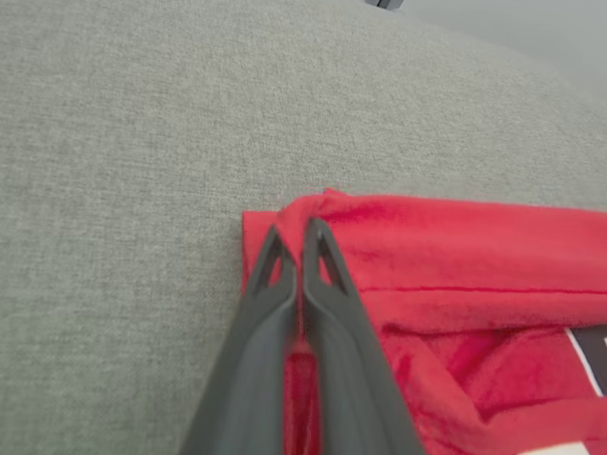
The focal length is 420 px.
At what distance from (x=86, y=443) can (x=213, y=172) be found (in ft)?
0.306

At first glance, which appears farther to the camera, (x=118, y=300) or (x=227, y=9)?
(x=227, y=9)

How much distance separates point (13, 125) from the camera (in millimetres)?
142

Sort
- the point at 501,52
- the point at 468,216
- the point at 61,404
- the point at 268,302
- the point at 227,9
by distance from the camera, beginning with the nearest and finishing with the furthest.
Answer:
the point at 268,302
the point at 61,404
the point at 468,216
the point at 227,9
the point at 501,52

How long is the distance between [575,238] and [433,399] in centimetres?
11.3

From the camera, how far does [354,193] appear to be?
0.570 ft

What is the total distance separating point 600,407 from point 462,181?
0.352 ft

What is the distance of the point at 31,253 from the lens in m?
0.122

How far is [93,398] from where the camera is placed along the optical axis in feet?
0.359

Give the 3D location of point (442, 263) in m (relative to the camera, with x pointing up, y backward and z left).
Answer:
(-0.012, -0.141, -0.047)

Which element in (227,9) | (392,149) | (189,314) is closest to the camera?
(189,314)

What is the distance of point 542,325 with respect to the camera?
0.523 ft

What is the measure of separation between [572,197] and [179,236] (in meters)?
0.211

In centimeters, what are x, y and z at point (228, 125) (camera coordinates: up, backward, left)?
(4.3, -17.3, 3.2)

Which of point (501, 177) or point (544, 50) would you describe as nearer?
point (501, 177)

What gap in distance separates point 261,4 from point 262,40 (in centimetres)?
4.1

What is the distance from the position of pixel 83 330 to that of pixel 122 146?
6.8 cm

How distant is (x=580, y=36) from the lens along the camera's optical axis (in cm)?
66.6

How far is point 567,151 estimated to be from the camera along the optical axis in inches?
10.13

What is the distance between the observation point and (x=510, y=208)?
17.4cm

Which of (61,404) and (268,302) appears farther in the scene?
(61,404)

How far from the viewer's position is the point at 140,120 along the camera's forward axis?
0.160 metres

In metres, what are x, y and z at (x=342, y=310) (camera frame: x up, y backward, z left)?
(-0.015, -0.076, -0.007)
